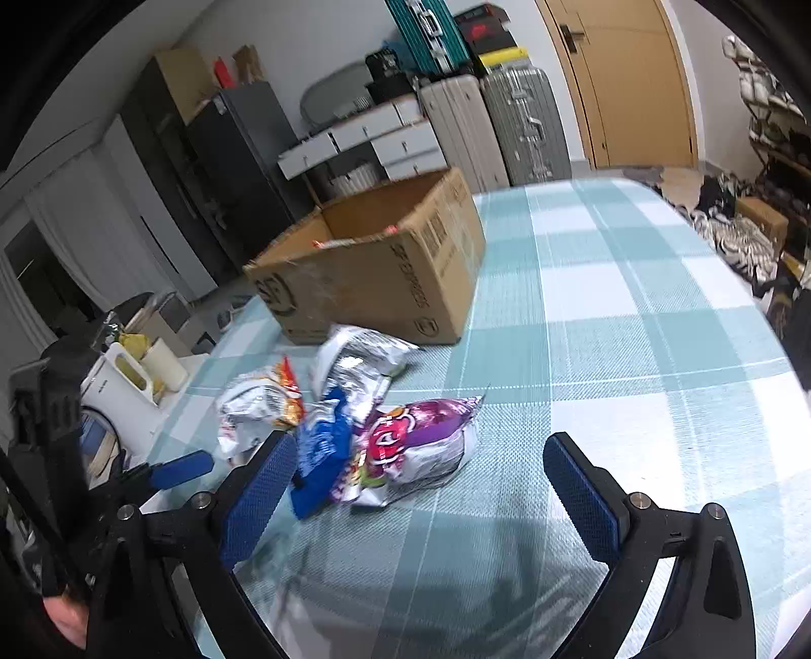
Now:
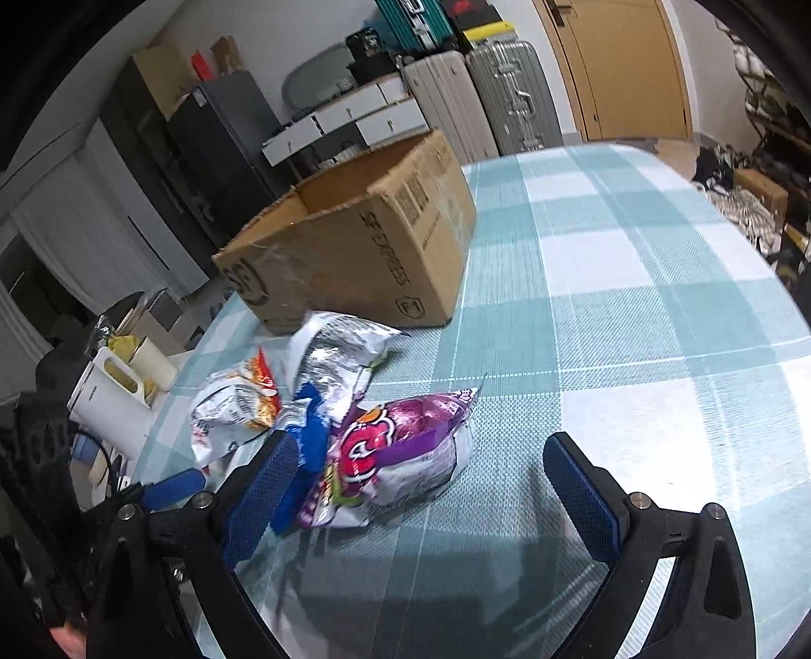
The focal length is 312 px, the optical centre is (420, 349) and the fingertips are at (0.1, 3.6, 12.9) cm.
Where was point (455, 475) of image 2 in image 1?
[461, 466]
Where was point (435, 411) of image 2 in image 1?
[448, 411]
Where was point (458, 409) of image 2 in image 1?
[466, 411]
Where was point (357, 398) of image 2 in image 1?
[377, 402]
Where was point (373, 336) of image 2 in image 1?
[395, 349]
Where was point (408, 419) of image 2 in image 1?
[426, 416]
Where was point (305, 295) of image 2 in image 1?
[331, 310]
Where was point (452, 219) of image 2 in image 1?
[465, 250]
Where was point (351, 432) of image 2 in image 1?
[378, 424]
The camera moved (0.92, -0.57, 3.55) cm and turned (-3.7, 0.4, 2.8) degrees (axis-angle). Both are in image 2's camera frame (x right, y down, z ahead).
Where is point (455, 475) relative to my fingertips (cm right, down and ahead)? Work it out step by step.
Match in image 1: (461, 466)
Lens distortion: small
Corrected for the turn = (461, 466) rotated by (3.7, -0.4, -2.8) degrees = (463, 441)
Parallax in y = 441 - 475 = -34 px
Pixels from centre = 441 - 349 = 92 px
Depth = (focal length * move down - pixels from centre * move ahead) / parallax = (312 * (-0.57) - 92 * 3.55) / (-34) = (-177.84 - 326.6) / (-34) = -504.44 / (-34) = 14.8 cm
Right of the camera ~ 1.8 cm
Down from the camera ~ 6.4 cm
From the fingertips = (right, down, depth) - fingertips = (1.8, 6.4, 14.8) - (0.1, 3.6, 12.9) = (1.7, 2.8, 1.9) cm
Between the fingers? no
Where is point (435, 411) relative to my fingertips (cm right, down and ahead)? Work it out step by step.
Match in image 1: (448, 411)
Lens distortion: small
Corrected for the turn = (448, 411) rotated by (3.7, -0.4, -2.8) degrees = (448, 389)
Parallax in y = 389 - 411 = -22 px
Pixels from centre = 389 - 349 = 40 px
Depth = (focal length * move down - pixels from centre * move ahead) / parallax = (312 * (-0.57) - 40 * 3.55) / (-22) = (-177.84 - 142) / (-22) = -319.84 / (-22) = 14.5 cm
Right of the camera = (x - centre x) * depth / focal length = (435 - 420) * 14.5 / 312 = 0.7 cm
Down from the camera = (y - centre y) * depth / focal length = (411 - 349) * 14.5 / 312 = 2.9 cm
From the fingertips = (right, down, depth) - fingertips = (0.7, 2.9, 14.5) - (0.1, 3.6, 12.9) = (0.6, -0.7, 1.6) cm
Between the fingers? no
